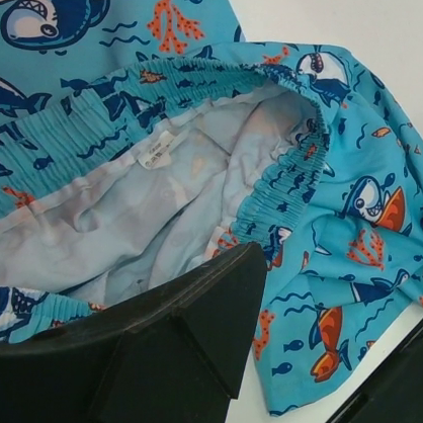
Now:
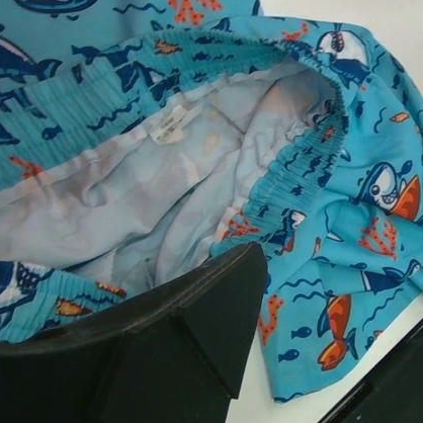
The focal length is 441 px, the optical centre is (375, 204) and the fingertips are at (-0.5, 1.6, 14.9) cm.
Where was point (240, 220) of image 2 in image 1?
[229, 238]
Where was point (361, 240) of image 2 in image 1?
[349, 252]
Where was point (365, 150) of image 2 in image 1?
[349, 165]
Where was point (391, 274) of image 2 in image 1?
[380, 285]
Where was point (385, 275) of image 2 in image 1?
[373, 286]
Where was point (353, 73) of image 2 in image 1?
[334, 92]
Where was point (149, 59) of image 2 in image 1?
[135, 88]
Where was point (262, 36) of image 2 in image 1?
[243, 62]
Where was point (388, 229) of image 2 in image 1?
[374, 240]
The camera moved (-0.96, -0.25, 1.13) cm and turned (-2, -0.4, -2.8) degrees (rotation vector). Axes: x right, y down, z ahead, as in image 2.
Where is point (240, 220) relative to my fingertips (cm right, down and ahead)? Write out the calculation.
Same point in image 1: (229, 238)
Lens distortion: small
Corrected for the turn = (229, 238) rotated by (2, 0.4, 2.8) degrees = (232, 215)
Parallax in x = 232 − 240 = -8 px, too small to triangulate
Depth ≈ 30.1 cm
Right of the camera = (x − centre x) × depth / focal length = (240 − 375) × 30.1 / 441 = -9.2 cm
Down from the camera = (y − centre y) × depth / focal length = (220 − 204) × 30.1 / 441 = 1.1 cm
From the fingertips = (right, down, depth) − fingertips = (-9.2, 1.1, 30.1) − (-0.5, 1.6, 14.9) = (-8.7, -0.5, 15.2) cm
Between the fingers? no
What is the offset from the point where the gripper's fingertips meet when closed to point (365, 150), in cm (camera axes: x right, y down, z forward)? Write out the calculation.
Same point in image 1: (349, 165)
Lens distortion: small
Corrected for the turn = (349, 165) rotated by (2, 0.4, 2.8) degrees = (354, 148)
Parallax in x = 354 − 365 = -11 px
Pixels from centre = 354 − 375 = -21 px
Depth = (focal length × move right − pixels from centre × move ahead) / parallax = (441 × (-0.96) − (-21) × 1.13) / (-11) = (-423.36 − (-23.73)) / (-11) = -399.63 / (-11) = 36.3 cm
Right of the camera = (x − centre x) × depth / focal length = (365 − 375) × 36.3 / 441 = -0.8 cm
Down from the camera = (y − centre y) × depth / focal length = (150 − 204) × 36.3 / 441 = -4.4 cm
From the fingertips = (right, down, depth) − fingertips = (-0.8, -4.4, 36.3) − (-0.5, 1.6, 14.9) = (-0.3, -6.0, 21.4) cm
Between the fingers? no
